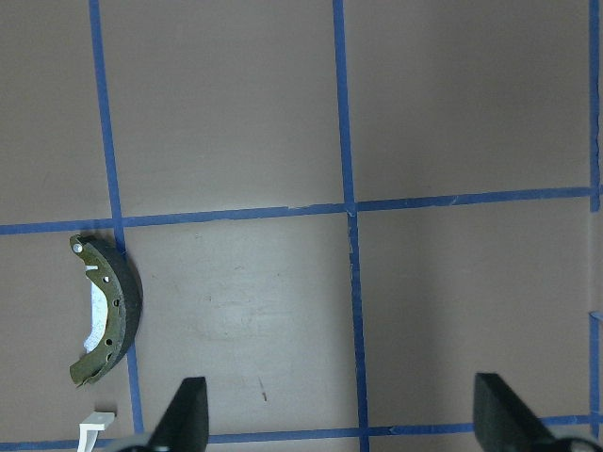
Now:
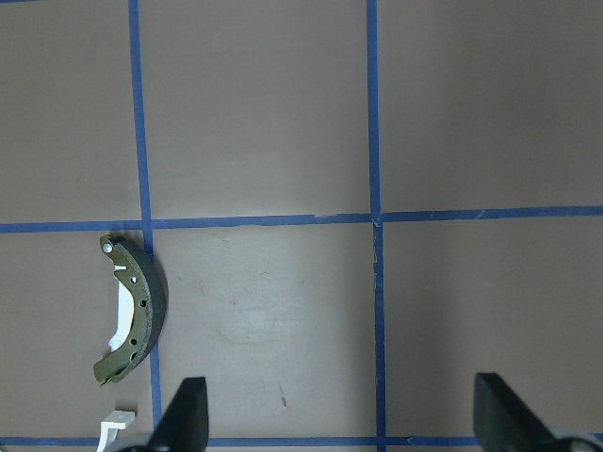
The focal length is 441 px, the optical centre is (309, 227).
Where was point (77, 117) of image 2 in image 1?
[41, 115]
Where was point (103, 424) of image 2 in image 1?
[81, 426]
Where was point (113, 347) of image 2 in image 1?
[89, 349]
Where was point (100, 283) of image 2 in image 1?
[72, 284]
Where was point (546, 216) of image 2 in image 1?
[521, 199]
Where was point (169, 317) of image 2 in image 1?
[144, 316]
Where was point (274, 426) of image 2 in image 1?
[256, 421]
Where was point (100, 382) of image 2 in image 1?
[77, 384]
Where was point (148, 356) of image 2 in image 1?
[125, 356]
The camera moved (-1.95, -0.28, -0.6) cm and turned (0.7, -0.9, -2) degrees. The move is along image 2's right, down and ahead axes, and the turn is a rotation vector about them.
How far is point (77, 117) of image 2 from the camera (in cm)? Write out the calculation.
In image 1: (41, 115)
Lens distortion: small
Corrected for the turn = (41, 115) rotated by (-0.7, 0.9, 2) degrees = (55, 113)
Shift in x = 55 - 77 = -22 px
Pixels from centre = 55 - 309 = -254 px
Depth = (focal length * move right - pixels from centre * move ahead) / shift = (441 * (-1.95) - (-254) * (-0.6)) / (-22) = (-859.95 - 152.4) / (-22) = -1012.35 / (-22) = 46.0 cm
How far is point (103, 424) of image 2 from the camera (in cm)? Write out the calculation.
In image 1: (81, 426)
Lens distortion: small
Corrected for the turn = (81, 426) rotated by (-0.7, 0.9, 2) degrees = (82, 423)
Shift in x = 82 - 103 = -21 px
Pixels from centre = 82 - 309 = -227 px
Depth = (focal length * move right - pixels from centre * move ahead) / shift = (441 * (-1.95) - (-227) * (-0.6)) / (-21) = (-859.95 - 136.2) / (-21) = -996.15 / (-21) = 47.4 cm
